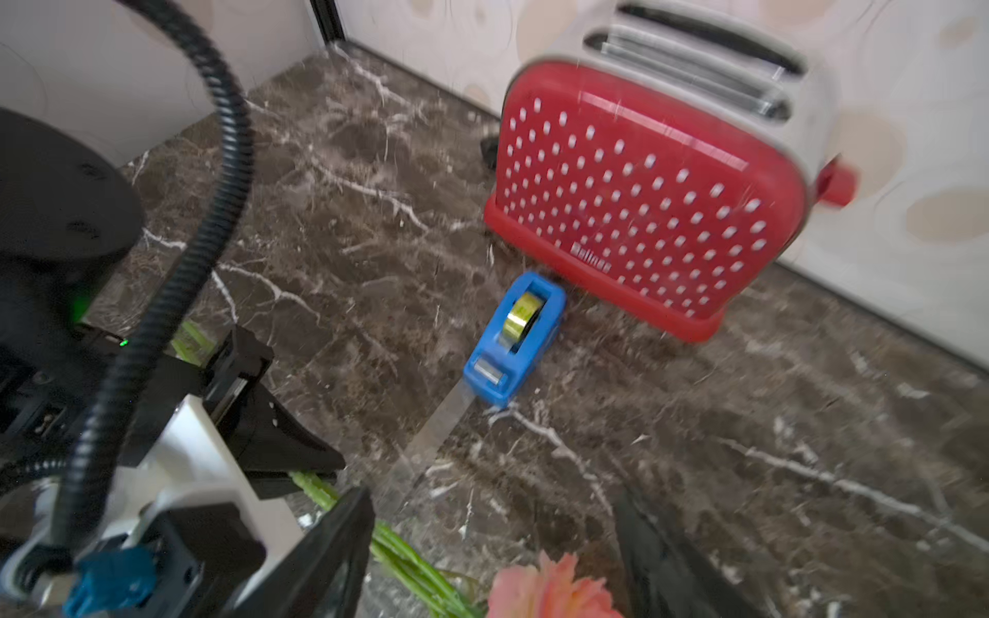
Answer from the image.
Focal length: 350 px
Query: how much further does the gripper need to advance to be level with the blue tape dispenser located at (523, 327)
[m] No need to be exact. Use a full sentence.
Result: Measured along the approach axis, the fingertips are short of the blue tape dispenser located at (523, 327) by 0.21 m.
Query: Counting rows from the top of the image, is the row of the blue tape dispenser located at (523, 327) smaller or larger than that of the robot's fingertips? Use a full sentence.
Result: The row number is smaller for the blue tape dispenser located at (523, 327).
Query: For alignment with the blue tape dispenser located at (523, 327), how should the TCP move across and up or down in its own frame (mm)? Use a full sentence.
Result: The alignment correction needed for the blue tape dispenser located at (523, 327) in the gripper's own frame is 24 mm to the right and 64 mm down.
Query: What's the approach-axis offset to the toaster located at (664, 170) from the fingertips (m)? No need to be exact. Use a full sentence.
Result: The along-axis distance from the fingertips to the toaster located at (664, 170) works out to 0.20 m.
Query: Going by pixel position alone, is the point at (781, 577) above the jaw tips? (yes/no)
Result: No.
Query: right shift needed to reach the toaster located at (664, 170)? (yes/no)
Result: yes
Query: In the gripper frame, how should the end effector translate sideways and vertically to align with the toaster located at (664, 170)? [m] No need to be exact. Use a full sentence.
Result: Aligning the claw with the toaster located at (664, 170) in the tool frame takes 0.12 m to the right and 0.06 m up.
